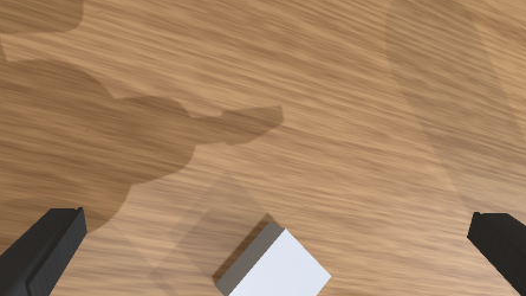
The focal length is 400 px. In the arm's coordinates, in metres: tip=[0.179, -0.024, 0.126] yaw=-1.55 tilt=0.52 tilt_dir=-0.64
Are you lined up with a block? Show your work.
Block: pixel (273, 281)
Spot straight below the gripper: (190, 190)
Offset right in the picture ≈ 0.034 m
Offset up in the picture ≈ -0.039 m
Picture right, in the arm's axes = (cos(yaw), sin(yaw)) = (cos(-1.55), sin(-1.55)) = (0.021, -1.000)
Picture up, in the arm's axes = (-sin(yaw), cos(yaw)) = (1.000, 0.021)
Move = offset right × picture right + offset up × picture up = 0.034 × (0.021, -1.000) + (-0.039) × (1.000, 0.021) = (-0.038, -0.035) m
New position = tip + move = (0.179, -0.024) + (-0.038, -0.035) = (0.141, -0.059) m
Length of the move = √((-0.038)² + (-0.035)²) = 0.052 m
Lined up (within 0.02 m)? 0.052 ≥ 0.02, so no
